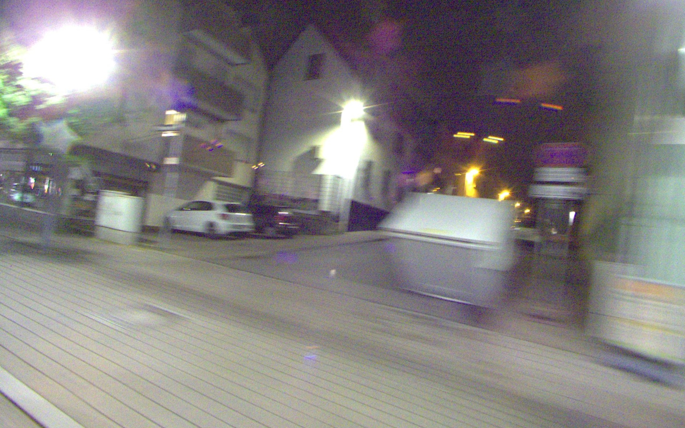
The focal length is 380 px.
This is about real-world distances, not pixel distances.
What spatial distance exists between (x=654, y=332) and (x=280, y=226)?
1312 cm

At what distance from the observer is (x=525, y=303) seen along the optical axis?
26.3 ft

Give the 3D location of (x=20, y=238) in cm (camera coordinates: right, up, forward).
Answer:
(-881, -64, 1021)

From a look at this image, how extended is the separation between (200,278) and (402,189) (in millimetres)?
20241

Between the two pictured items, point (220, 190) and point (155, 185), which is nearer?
point (155, 185)

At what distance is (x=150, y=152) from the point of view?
16220 millimetres

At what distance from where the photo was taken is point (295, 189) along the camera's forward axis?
20246 millimetres

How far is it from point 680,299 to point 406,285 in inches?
177

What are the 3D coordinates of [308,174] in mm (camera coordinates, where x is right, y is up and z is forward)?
(-1754, 1955, 19865)

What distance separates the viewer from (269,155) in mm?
22963

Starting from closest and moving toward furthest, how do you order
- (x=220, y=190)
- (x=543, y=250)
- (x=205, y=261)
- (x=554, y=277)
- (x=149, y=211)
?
(x=205, y=261) → (x=554, y=277) → (x=149, y=211) → (x=220, y=190) → (x=543, y=250)

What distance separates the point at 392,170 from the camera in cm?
2446

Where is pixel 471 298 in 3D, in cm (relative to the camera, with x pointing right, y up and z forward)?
(252, -159, 748)

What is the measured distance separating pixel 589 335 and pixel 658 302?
5.62 ft

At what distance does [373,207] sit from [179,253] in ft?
45.2

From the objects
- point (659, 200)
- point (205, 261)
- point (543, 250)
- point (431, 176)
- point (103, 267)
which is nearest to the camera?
point (659, 200)

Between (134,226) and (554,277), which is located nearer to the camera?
(134,226)

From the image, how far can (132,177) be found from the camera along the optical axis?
626 inches

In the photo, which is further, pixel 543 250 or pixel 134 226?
pixel 543 250

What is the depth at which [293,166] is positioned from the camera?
22005 millimetres

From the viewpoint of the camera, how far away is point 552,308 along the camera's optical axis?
6.91 metres

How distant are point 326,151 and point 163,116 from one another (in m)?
8.13

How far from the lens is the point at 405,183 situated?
2664 centimetres
